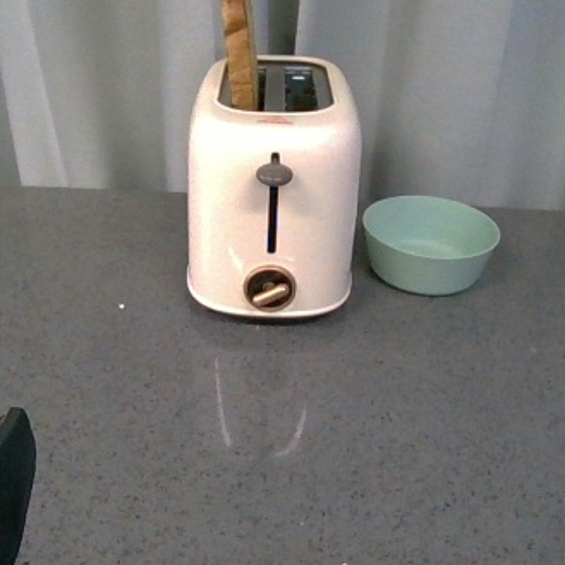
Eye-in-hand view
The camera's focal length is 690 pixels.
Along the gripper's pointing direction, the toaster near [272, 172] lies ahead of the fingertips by 13.9 inches.
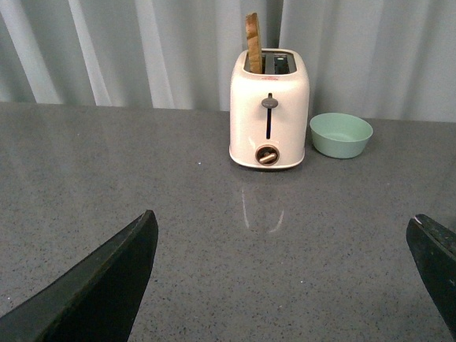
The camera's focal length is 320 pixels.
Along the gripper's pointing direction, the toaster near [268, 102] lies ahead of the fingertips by 14.2 inches.
